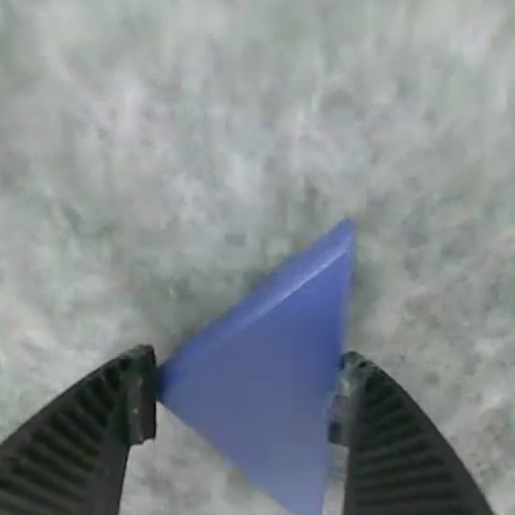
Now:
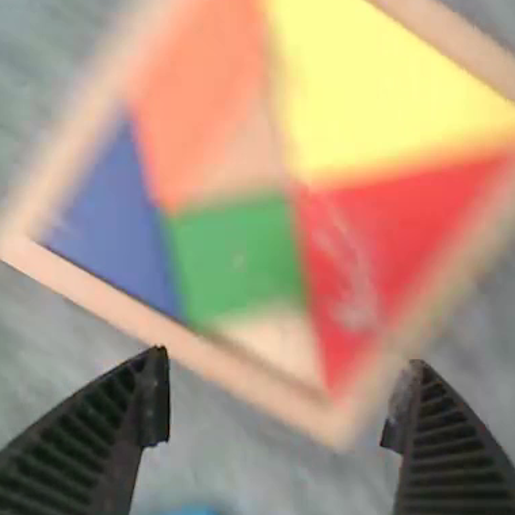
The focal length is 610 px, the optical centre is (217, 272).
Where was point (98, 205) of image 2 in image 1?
out of view
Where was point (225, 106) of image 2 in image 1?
out of view
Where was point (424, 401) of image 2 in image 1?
on the gripper
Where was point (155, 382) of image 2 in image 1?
on the gripper
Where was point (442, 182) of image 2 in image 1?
out of view
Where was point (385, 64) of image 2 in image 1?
out of view
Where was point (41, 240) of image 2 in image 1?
out of view
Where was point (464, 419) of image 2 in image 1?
on the gripper
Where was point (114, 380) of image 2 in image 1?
on the gripper
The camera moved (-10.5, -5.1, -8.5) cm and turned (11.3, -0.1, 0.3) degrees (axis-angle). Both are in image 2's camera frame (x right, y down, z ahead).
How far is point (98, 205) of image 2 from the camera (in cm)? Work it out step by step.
In image 1: out of view, so can't triangulate
Depth by eye ≈ 17.0 cm
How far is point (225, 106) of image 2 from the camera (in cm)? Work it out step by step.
In image 1: out of view, so can't triangulate
Depth by eye ≈ 16.3 cm
